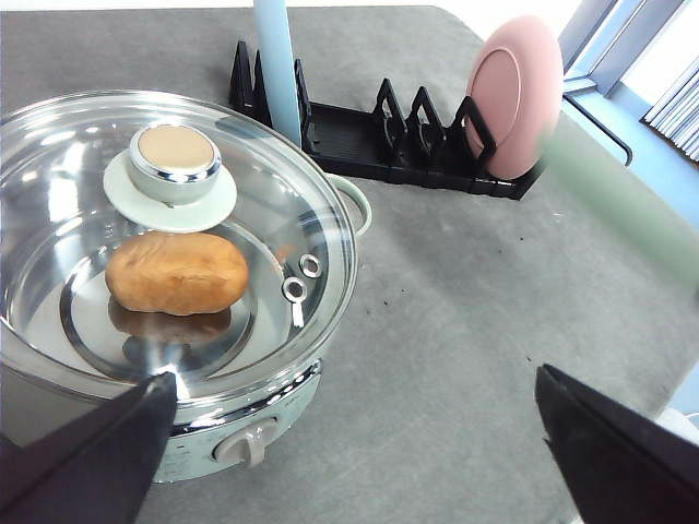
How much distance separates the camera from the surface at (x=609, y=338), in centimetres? 59.5 cm.
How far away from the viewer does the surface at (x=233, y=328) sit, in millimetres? 385 mm.
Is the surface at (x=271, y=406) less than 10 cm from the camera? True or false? False.
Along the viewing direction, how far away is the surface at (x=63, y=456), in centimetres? 7.7 cm.
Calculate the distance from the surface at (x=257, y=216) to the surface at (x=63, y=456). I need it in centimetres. 34.3 cm.
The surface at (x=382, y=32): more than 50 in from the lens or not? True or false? False.
